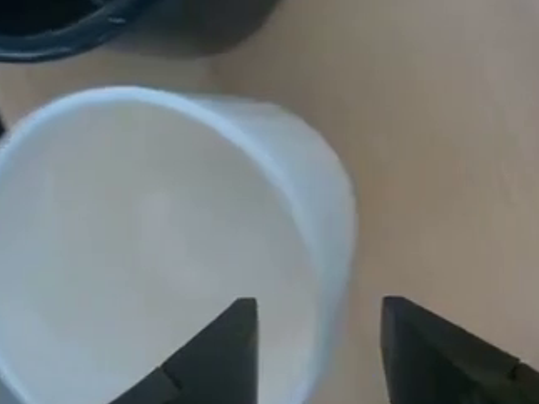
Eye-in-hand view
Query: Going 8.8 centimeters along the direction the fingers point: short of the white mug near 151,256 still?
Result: nope
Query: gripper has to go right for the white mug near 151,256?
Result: nope
